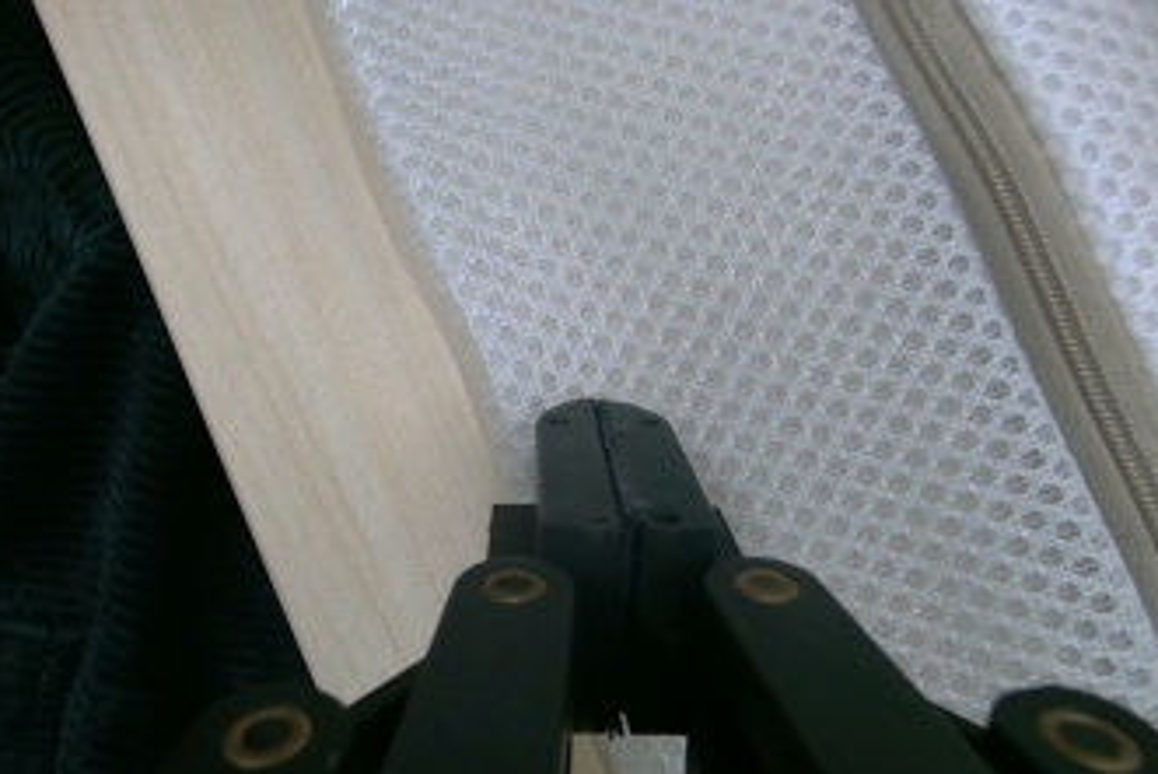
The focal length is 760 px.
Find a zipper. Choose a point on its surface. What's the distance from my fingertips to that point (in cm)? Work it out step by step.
Where the fingertips would meet: at (590, 464), depth ≈ 11.2 cm
Zipper: at (1051, 299), depth ≈ 10.4 cm
Forward = object depth - fingertip depth = 10.4 - 11.2 = -0.8 cm
Right of the fingertips ≈ 6.3 cm
Down from the fingertips ≈ -2.3 cm
Straight-line distance = √(forward² + right² + down²) = √((-0.8)² + 6.3² + (-2.3)²) = 6.8 cm
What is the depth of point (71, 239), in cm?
13.9
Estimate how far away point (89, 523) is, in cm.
14.7
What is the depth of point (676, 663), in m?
0.07
